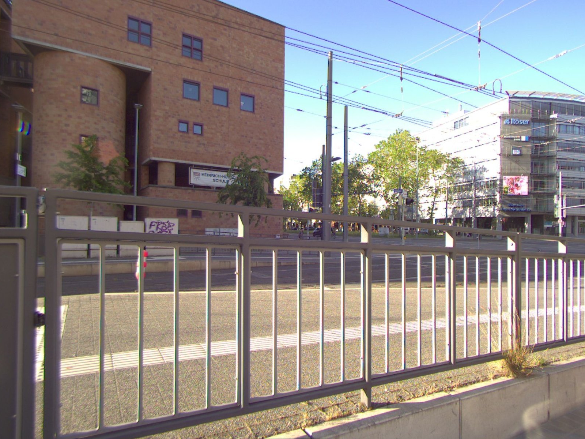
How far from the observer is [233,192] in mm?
26056

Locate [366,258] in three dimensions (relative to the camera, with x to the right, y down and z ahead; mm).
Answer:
(3189, 1587, 15372)

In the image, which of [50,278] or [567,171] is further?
[567,171]

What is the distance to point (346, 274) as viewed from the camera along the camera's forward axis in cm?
1018

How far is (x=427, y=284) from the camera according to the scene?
704 cm

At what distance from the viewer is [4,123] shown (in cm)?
3409

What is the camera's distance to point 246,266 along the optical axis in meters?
11.9

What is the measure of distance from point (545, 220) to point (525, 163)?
11.8 metres

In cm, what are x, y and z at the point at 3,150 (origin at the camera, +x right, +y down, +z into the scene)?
(-2707, -624, 3405)

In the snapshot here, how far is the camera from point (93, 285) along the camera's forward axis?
7952 mm

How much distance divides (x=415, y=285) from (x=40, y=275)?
9.04 m

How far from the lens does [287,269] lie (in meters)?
11.1

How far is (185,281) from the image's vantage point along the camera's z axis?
8.46 m

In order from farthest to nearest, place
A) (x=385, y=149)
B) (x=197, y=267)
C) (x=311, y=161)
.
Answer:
(x=385, y=149), (x=311, y=161), (x=197, y=267)

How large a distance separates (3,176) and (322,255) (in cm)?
2906

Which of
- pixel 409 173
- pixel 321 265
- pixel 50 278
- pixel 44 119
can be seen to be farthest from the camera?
pixel 409 173

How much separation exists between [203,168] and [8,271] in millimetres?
22285

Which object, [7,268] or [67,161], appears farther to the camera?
[67,161]

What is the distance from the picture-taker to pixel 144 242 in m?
13.2

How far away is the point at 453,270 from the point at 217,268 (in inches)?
298

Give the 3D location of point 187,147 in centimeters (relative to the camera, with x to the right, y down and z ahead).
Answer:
(-862, -569, 2966)

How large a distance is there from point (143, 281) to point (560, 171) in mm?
78519

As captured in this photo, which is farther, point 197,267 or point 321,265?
point 321,265
